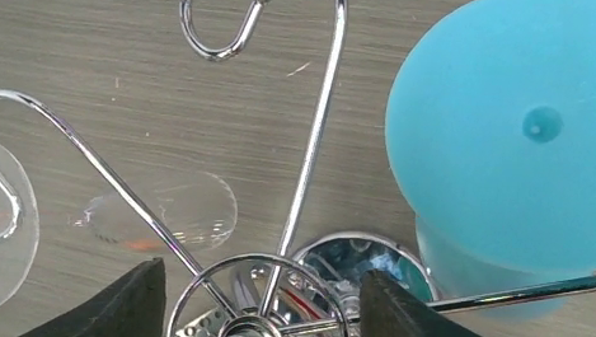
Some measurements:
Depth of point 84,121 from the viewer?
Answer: Roughly 55.8 cm from the viewpoint.
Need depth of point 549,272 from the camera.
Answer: I'd say 12.6 cm.
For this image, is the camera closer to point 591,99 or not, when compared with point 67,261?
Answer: yes
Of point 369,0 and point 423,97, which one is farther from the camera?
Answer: It's point 369,0.
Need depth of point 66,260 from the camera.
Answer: Estimated at 52.7 cm.
